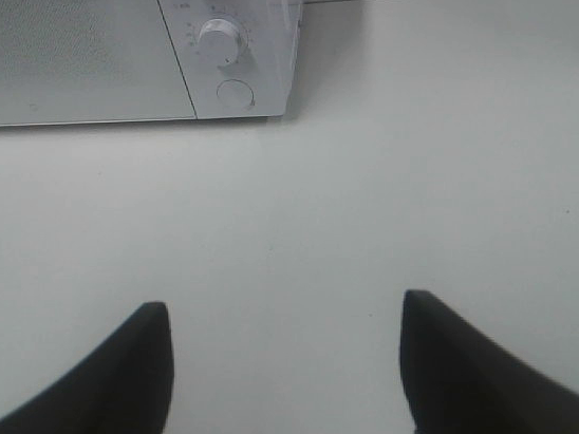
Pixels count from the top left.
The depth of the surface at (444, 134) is 0.496 meters.
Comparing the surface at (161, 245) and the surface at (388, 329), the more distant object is the surface at (161, 245).
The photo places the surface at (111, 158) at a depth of 0.518 meters.
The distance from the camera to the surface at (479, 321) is 0.375 meters.
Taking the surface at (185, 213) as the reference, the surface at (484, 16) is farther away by 0.151 meters.
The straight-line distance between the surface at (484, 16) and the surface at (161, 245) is 0.453 meters.
